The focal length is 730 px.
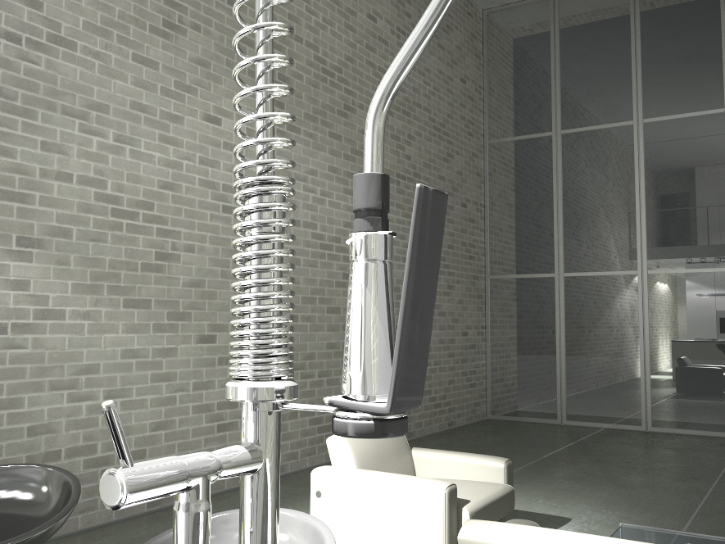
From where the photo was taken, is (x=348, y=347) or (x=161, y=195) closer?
(x=348, y=347)

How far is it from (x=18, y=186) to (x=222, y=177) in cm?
179

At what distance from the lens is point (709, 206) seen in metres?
8.93

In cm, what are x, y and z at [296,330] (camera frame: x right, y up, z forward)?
(-60, -54, 666)

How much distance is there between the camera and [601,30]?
32.1ft

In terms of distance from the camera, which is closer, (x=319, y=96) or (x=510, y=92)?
(x=319, y=96)

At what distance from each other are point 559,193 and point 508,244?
1.01 meters

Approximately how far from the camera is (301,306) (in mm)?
6726

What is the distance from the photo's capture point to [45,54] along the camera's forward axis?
4567 millimetres

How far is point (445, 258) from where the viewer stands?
30.7 ft

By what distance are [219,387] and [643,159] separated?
642 centimetres

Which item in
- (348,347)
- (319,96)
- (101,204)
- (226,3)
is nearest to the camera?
(348,347)

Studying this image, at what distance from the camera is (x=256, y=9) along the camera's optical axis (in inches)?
15.2

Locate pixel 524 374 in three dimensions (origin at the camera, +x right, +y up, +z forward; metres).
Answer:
(2.24, -1.42, 10.05)

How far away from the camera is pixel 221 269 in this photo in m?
5.85

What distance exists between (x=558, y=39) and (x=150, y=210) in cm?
703

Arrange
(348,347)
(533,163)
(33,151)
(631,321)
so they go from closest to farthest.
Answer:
(348,347) → (33,151) → (631,321) → (533,163)

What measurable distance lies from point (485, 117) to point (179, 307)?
6.54 m

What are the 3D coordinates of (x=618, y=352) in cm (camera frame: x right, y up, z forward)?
(332, -104, 940)

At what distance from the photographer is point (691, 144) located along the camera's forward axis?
9082 millimetres

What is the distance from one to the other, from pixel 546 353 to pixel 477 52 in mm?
4422

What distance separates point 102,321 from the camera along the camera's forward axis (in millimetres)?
4875

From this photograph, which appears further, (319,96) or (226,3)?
(319,96)
